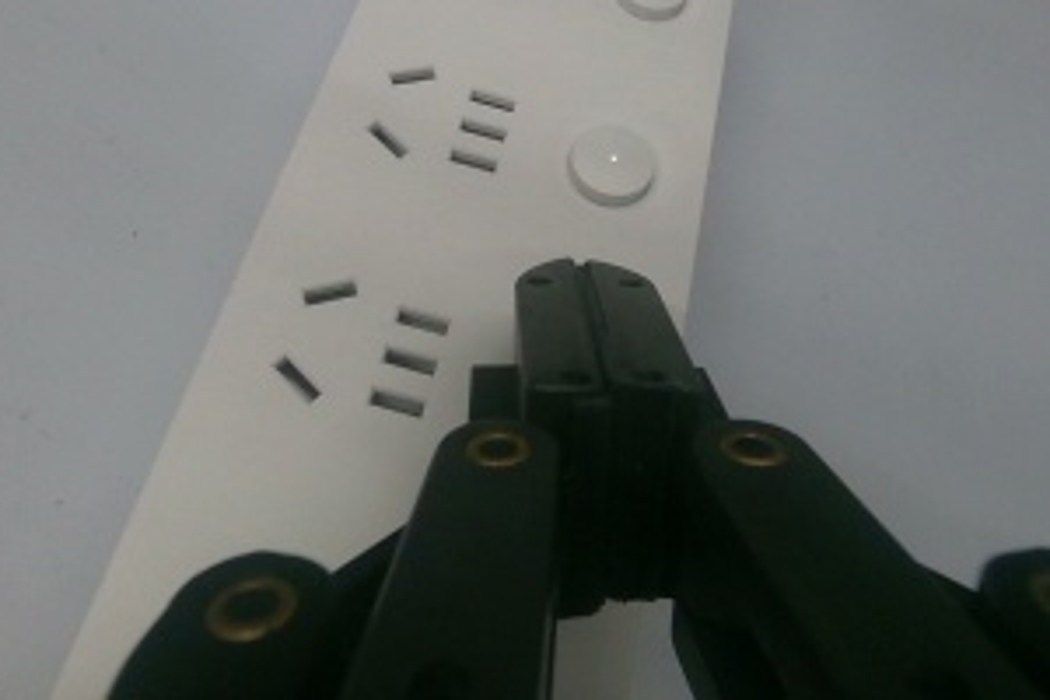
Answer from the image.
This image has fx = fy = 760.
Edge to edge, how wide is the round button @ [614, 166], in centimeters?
1.4 centimeters.
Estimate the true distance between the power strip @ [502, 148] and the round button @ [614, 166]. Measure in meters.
0.019 meters.
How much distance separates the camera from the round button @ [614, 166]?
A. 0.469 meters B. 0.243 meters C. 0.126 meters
C. 0.126 meters
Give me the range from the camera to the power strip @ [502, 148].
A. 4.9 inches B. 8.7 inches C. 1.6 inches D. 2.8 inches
A. 4.9 inches
